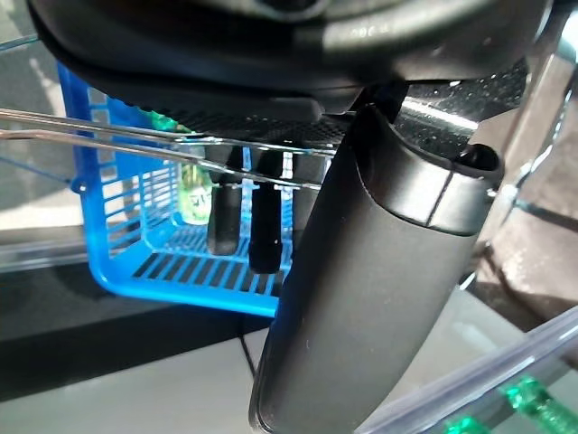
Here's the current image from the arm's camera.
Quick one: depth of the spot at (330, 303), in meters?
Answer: 0.071
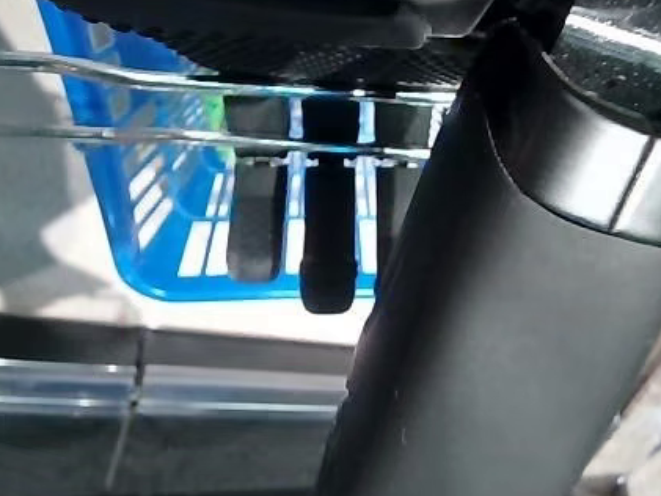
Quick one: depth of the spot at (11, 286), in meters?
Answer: 0.597
